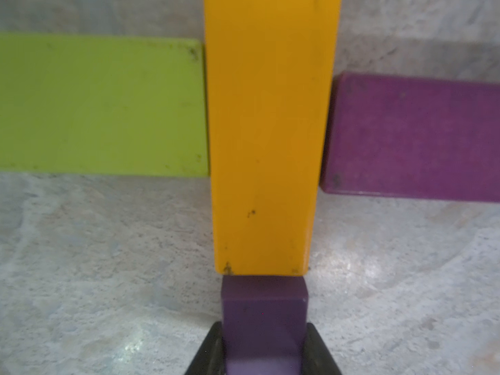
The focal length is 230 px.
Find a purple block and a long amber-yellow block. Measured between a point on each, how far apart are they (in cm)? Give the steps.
Purple block: at (265, 303), depth ≈ 7.3 cm
Long amber-yellow block: at (279, 102), depth ≈ 5.4 cm
Difference in the image plane ≈ 5.2 cm
Depth difference = 7.3 - 5.4 = 1.9 cm
Total distance = √(difference in the image plane² + depth difference²) = √(5.2² + 1.9²) = 5.5 cm
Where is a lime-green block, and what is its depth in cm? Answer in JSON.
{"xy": [62, 103], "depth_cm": 5.4}
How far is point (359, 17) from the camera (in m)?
0.060
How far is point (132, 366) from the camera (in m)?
0.104
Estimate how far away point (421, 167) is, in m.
0.061
